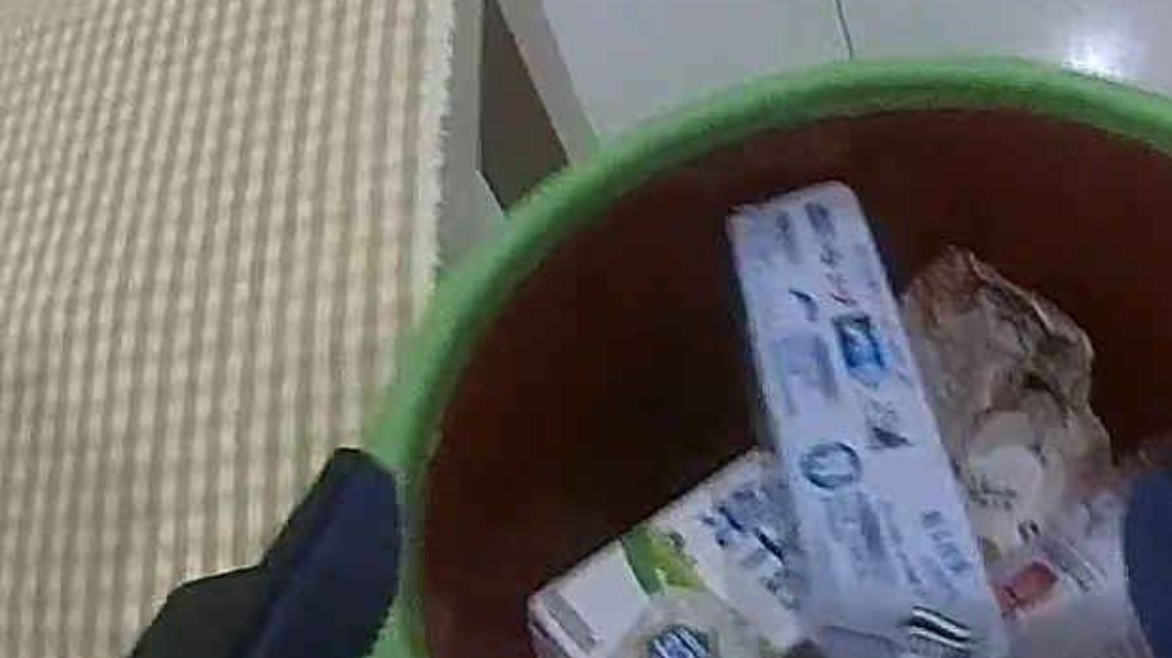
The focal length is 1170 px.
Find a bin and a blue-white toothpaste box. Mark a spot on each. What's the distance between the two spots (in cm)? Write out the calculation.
Bin: at (573, 382), depth ~ 30.9 cm
Blue-white toothpaste box: at (901, 613), depth ~ 23.8 cm
Offset across the image ~ 8.9 cm
Depth offset = 30.9 - 23.8 = 7.1 cm
Straight-line distance = sqrt(offset across the image**2 + depth offset**2) = sqrt(8.9**2 + 7.1**2) = 11.4 cm
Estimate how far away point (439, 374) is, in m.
0.260
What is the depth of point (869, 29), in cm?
92.8
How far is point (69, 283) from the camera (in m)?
0.329
